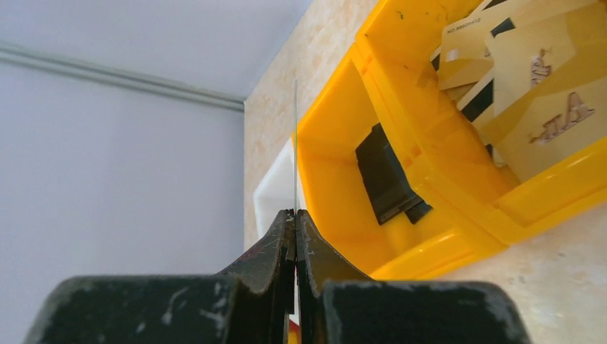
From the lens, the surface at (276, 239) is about 10.3 centimetres away.
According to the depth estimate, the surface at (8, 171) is 55.3 centimetres from the camera.
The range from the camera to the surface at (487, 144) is 21.2 centimetres.
